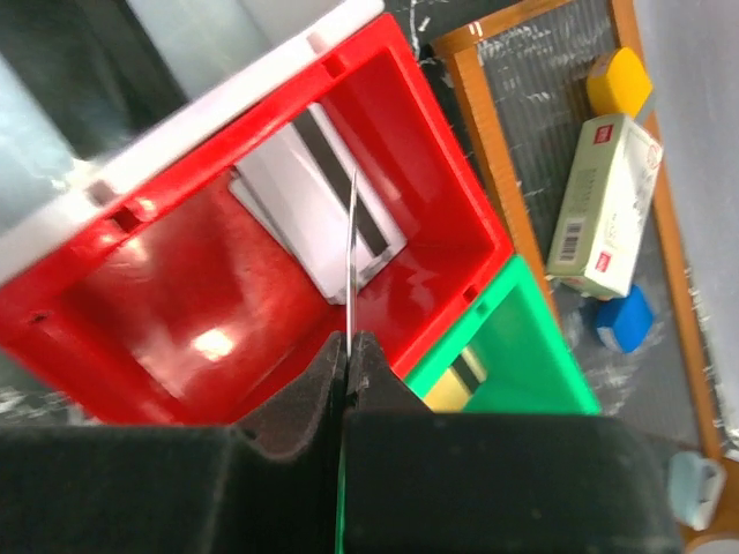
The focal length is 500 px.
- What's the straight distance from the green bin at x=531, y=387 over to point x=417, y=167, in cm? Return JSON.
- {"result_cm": 15.5}
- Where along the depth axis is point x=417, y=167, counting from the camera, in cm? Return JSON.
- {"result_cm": 22.5}
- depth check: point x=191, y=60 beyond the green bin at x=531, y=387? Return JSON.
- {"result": false}
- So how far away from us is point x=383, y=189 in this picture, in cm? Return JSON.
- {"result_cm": 25.7}
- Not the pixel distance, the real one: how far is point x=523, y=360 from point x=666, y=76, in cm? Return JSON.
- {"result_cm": 27.9}
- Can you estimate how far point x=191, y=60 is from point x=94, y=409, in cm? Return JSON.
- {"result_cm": 15.2}
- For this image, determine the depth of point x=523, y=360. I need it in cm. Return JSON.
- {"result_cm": 28.4}
